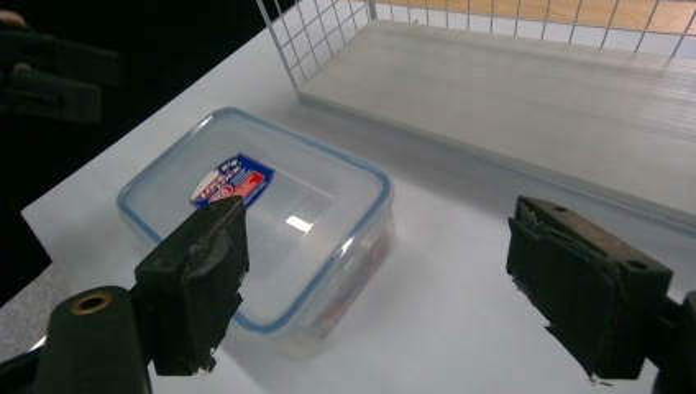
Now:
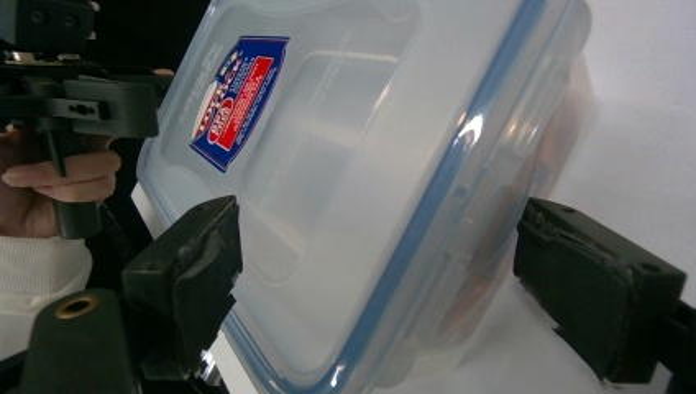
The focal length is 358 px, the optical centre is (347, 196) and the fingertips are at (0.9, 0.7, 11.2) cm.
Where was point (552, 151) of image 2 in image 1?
[377, 256]
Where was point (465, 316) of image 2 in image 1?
[327, 322]
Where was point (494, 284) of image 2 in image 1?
[343, 309]
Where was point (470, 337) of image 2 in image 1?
[325, 338]
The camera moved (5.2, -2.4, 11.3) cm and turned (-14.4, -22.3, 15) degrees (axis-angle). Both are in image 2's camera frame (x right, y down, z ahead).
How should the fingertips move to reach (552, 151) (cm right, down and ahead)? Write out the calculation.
Match in image 1: (377, 256)
Lens distortion: small
Without the rotation = (377, 256) rotated by (14.4, 22.3, -15) degrees = (533, 136)
Parallax in x = 533 - 552 = -19 px
Pixels from centre = 533 - 347 = 186 px
Depth = (focal length * move right - pixels from centre * move ahead) / parallax = (358 * 5.2 - 186 * 11.3) / (-19) = (1861.6 - 2101.8) / (-19) = -240.2 / (-19) = 12.6 cm
Right of the camera = (x - centre x) * depth / focal length = (552 - 347) * 12.6 / 358 = 7.2 cm
Down from the camera = (y - centre y) * depth / focal length = (151 - 196) * 12.6 / 358 = -1.6 cm
From the fingertips = (right, down, depth) - fingertips = (7.2, -1.6, 12.6) - (0.9, 0.7, 11.2) = (6.3, -2.3, 1.4) cm
Between the fingers? no
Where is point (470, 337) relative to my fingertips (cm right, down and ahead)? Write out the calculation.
Match in image 1: (325, 338)
Lens distortion: small
Without the rotation = (325, 338) rotated by (14.4, 22.3, -15) degrees = (492, 230)
Parallax in y = 230 - 337 = -107 px
Pixels from centre = 230 - 196 = 34 px
Depth = (focal length * move down - pixels from centre * move ahead) / parallax = (358 * (-2.4) - 34 * 11.3) / (-107) = (-859.2 - 384.2) / (-107) = -1243.4 / (-107) = 11.6 cm
Right of the camera = (x - centre x) * depth / focal length = (470 - 347) * 11.6 / 358 = 4.0 cm
Down from the camera = (y - centre y) * depth / focal length = (337 - 196) * 11.6 / 358 = 4.6 cm
From the fingertips = (right, down, depth) - fingertips = (4.0, 4.6, 11.6) - (0.9, 0.7, 11.2) = (3.1, 3.9, 0.4) cm
Between the fingers? no
